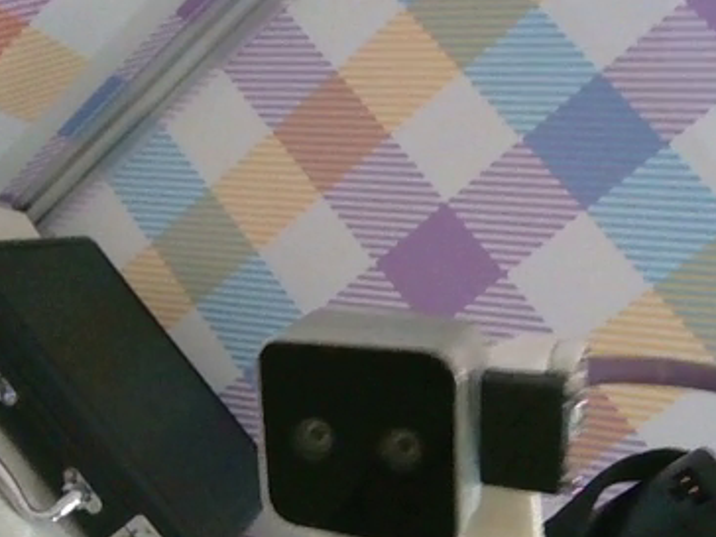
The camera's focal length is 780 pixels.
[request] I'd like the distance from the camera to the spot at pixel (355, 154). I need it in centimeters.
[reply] 76.6 cm
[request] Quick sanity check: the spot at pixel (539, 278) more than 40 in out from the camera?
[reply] No
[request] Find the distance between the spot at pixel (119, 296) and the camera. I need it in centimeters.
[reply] 67.8 cm
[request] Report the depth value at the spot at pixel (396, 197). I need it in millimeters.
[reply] 750 mm
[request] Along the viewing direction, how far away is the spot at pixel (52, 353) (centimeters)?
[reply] 52.7 cm
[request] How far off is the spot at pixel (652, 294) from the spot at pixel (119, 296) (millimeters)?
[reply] 466 mm
